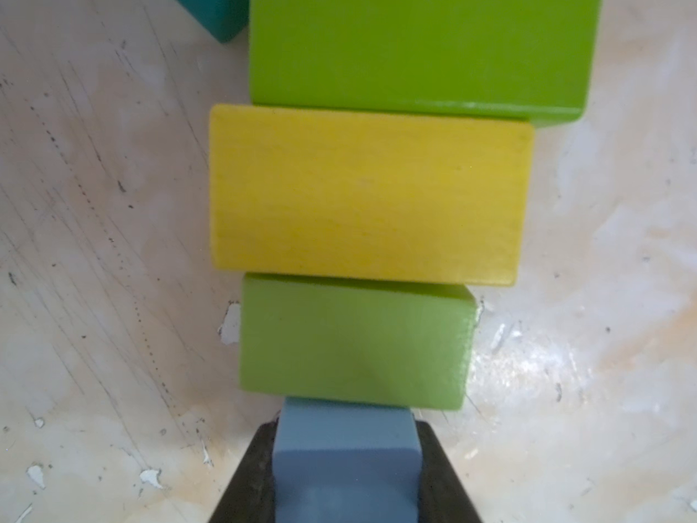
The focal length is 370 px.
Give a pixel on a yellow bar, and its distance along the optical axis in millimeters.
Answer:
(368,194), 67 millimeters

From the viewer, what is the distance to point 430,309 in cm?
7.5

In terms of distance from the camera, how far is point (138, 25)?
86 mm

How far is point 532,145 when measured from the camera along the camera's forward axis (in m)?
0.07

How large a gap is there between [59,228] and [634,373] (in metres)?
0.16

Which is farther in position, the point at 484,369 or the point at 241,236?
the point at 484,369

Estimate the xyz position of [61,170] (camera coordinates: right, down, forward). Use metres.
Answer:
(-0.076, -0.023, 0.094)

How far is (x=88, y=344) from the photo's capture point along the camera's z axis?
10.5 cm

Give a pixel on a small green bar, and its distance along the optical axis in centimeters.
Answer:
(355, 344), 7.7 centimeters

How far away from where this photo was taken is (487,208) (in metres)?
0.07

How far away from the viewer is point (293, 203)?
67mm

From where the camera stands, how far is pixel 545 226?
0.324ft

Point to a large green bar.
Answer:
(425, 15)

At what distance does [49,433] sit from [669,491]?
18.6 cm

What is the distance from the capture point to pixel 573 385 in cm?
10.9

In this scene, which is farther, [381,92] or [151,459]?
[151,459]

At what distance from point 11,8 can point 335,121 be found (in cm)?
9.0

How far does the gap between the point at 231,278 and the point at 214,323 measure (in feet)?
0.04

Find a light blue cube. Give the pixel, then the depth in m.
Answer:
[344, 470], 0.075 m

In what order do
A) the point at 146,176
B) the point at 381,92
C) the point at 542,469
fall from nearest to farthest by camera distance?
the point at 381,92 < the point at 146,176 < the point at 542,469

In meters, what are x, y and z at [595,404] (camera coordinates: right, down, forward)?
(0.070, 0.038, 0.111)
